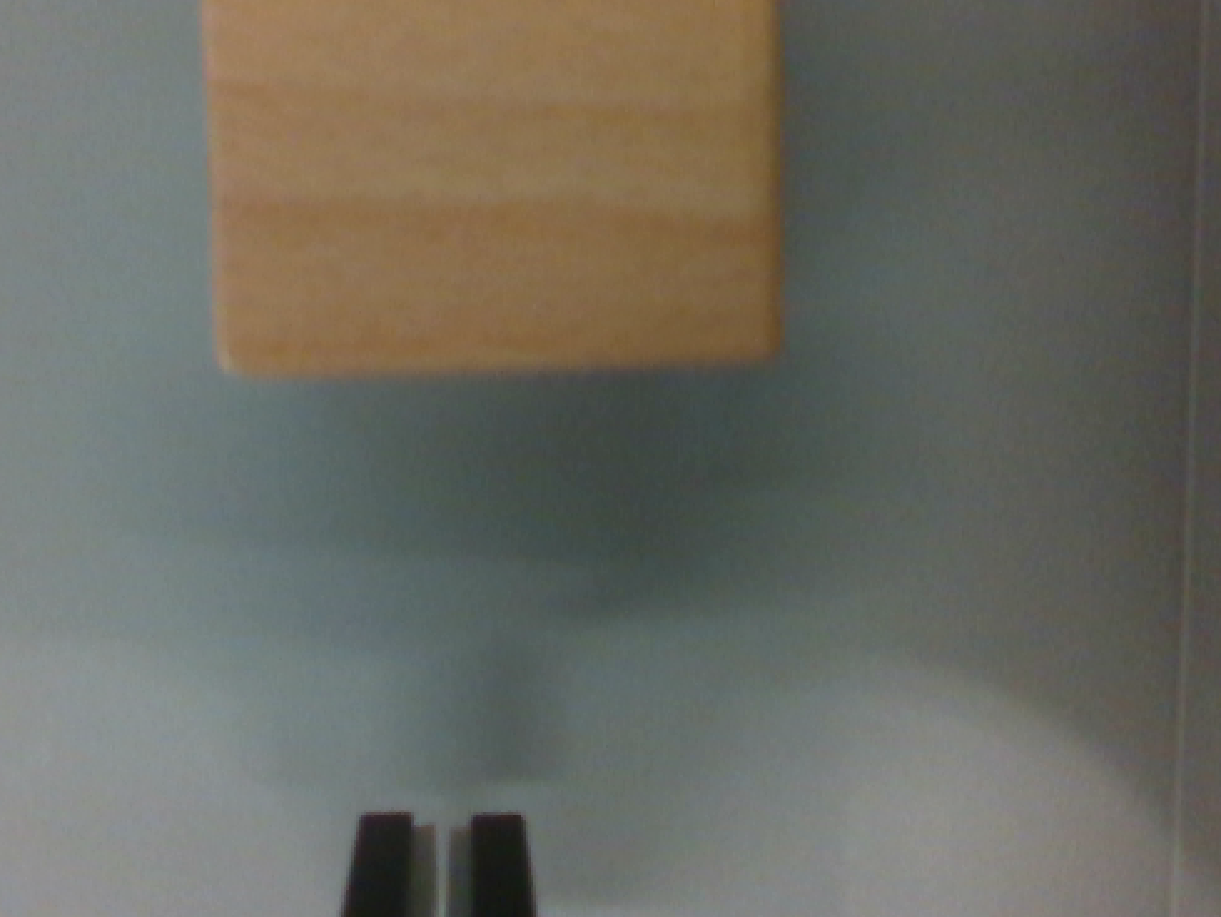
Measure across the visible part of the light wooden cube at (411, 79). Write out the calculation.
Physical span ≈ 4.3 cm
Endpoints: (206, 85), (777, 69)
Span in the image = sqrt((777 - 206)^2 + (85 - 69)^2) = 571 px
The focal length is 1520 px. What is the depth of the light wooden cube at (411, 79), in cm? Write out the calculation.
Depth = focal length * physical span / span in the image = 1520 * 4.3 / 571 = 11.4 cm
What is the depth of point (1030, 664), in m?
0.163
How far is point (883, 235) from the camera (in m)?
0.159
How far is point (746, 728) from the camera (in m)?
0.163
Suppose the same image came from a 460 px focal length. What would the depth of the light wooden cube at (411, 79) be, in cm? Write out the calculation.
Depth = focal length * physical span / span in the image = 460 * 4.3 / 571 = 3.5 cm
